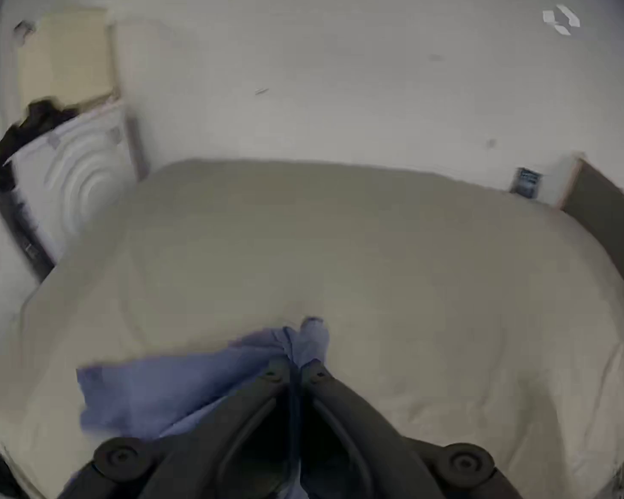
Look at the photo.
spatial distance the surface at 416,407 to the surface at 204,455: 0.32 m
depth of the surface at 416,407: 0.26 m
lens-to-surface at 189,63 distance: 0.71 m
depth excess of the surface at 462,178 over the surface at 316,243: 0.42 m
